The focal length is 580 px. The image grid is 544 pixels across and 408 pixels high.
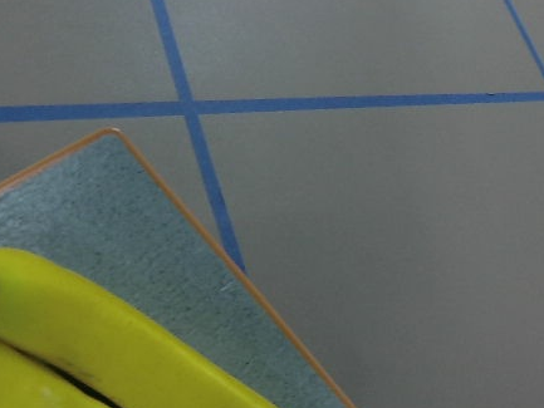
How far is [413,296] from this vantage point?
0.410 metres

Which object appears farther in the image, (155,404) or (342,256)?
(342,256)

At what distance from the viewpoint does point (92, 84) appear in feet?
1.166

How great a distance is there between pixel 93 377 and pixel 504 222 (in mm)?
379

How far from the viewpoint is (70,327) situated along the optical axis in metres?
0.213

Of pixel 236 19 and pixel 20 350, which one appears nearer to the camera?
pixel 20 350

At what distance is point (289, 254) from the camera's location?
0.375 m

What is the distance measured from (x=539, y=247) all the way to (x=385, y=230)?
0.159 m

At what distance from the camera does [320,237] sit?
0.392 meters

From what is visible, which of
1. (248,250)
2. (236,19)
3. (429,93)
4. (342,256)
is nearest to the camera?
(248,250)

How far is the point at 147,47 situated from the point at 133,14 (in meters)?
0.026

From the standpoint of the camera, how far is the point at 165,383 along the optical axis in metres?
0.220

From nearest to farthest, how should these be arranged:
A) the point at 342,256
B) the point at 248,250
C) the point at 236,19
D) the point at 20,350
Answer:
the point at 20,350 → the point at 248,250 → the point at 342,256 → the point at 236,19

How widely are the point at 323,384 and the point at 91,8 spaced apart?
276mm

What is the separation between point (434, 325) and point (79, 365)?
270 mm

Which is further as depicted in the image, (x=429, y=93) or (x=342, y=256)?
(x=429, y=93)

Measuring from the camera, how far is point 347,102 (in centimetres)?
45.7

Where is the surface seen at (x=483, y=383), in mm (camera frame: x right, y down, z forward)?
(146, 124, 409)

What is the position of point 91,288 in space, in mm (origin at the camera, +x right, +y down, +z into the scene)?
(-71, 33, 223)

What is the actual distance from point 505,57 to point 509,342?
0.961 ft

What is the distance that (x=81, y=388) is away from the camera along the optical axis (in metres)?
0.215

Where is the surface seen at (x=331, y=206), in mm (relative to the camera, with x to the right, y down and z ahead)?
(41, 2, 407)

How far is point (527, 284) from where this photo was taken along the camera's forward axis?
471mm
